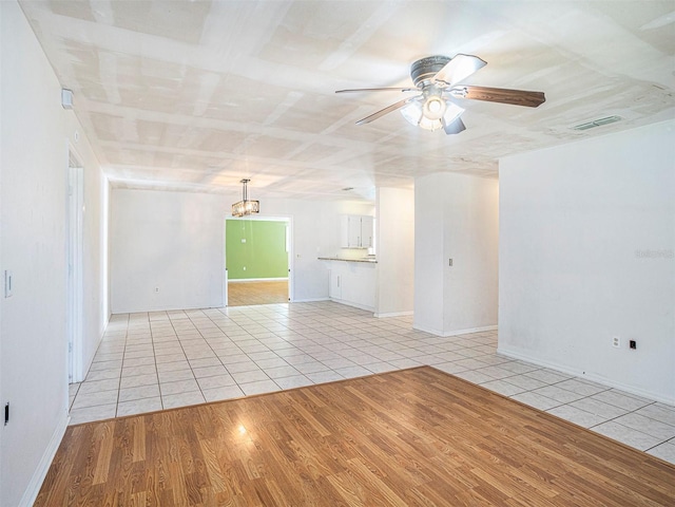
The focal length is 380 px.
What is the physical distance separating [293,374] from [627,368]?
3.06 metres

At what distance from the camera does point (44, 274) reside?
2154 millimetres

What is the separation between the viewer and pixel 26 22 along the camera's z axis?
1806 mm

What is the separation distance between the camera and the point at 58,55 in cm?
214

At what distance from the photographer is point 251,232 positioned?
1306 cm

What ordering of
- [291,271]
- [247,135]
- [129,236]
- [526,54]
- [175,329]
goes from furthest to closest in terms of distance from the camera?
[291,271], [129,236], [175,329], [247,135], [526,54]

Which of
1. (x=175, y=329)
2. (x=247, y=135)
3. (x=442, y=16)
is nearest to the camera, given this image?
(x=442, y=16)

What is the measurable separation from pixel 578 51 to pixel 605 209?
2.06 meters

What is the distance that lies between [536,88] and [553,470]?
2.36 meters

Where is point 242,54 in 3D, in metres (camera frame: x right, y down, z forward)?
(-0.53, -1.11, 2.13)

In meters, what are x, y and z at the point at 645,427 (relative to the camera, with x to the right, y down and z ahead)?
(2.20, 1.24, 2.73)

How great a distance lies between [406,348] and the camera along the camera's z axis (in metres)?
4.82

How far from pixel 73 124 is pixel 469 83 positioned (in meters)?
3.01

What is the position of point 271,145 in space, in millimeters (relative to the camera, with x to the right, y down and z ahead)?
(-685, -1124, 3979)

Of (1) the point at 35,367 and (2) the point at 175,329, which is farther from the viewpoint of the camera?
(2) the point at 175,329

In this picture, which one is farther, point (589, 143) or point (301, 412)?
point (589, 143)

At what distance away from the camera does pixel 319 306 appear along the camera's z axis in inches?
318

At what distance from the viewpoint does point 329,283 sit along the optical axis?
9.06 m

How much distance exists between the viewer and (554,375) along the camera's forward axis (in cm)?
384

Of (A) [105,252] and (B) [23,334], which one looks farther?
(A) [105,252]

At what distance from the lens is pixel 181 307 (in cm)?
771

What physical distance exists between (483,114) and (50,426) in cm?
366

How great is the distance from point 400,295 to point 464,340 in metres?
1.96
